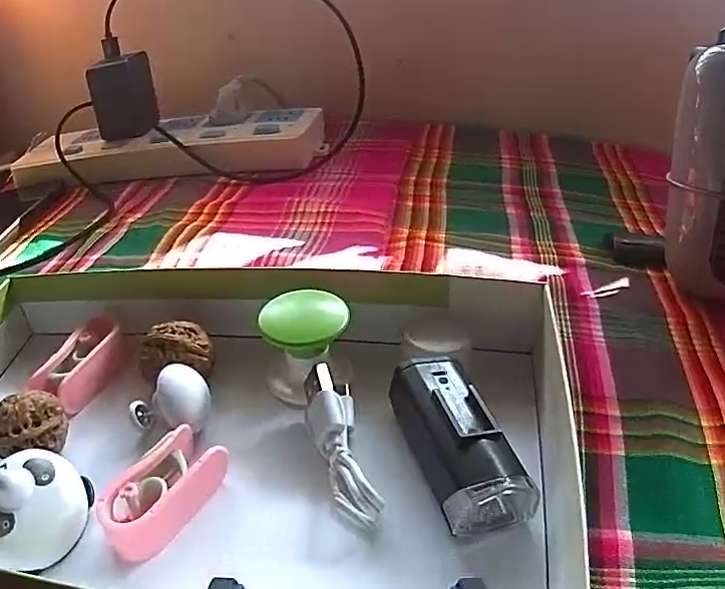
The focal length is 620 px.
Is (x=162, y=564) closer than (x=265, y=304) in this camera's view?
Yes

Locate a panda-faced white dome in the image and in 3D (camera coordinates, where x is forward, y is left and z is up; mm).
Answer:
[32, 506], at (167, 105, -62)

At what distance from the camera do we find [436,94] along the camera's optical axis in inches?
20.15

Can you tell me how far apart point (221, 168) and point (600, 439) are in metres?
0.33

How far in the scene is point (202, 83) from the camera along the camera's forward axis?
540 millimetres

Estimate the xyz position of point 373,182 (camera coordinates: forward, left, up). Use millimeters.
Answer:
(410, -8, 75)

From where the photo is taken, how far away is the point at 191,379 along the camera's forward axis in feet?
0.69

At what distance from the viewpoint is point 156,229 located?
1.188ft

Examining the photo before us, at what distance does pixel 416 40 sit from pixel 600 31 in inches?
5.92

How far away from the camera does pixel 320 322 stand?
0.723 feet

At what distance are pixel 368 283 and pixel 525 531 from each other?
0.11 meters

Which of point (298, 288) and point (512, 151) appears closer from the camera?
point (298, 288)

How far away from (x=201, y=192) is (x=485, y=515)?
0.31 m

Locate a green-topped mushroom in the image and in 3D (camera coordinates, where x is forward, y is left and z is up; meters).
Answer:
(304, 319), at (0.222, 0.021, -0.009)

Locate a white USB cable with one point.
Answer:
(339,452)

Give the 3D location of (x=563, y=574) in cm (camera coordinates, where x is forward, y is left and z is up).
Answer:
(14.8, -5.6, -7.3)

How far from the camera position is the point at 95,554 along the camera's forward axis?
173 millimetres

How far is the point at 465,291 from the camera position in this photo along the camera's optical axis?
237 mm

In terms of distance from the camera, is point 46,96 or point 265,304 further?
point 46,96

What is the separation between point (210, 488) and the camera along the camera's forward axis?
190 mm
